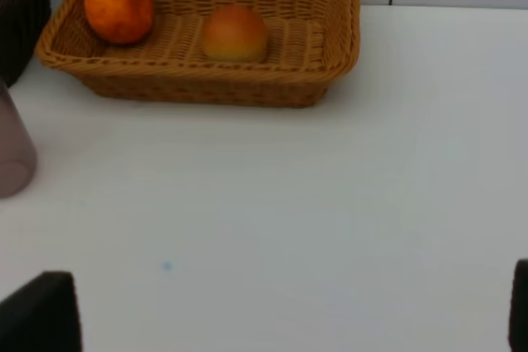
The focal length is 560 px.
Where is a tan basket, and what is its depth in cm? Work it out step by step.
Pixel: (201, 86)
Edges: (46, 26), (359, 35)
Apparent size = √((359 − 46)² + (35 − 26)²) = 313 px
Physical size ≈ 29.5 cm
Distance from the camera = focal length × physical size ÷ apparent size = 560 × 29.5 ÷ 313 = 52.8 cm
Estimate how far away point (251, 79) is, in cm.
48.1
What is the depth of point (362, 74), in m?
0.578
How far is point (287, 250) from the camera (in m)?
0.435
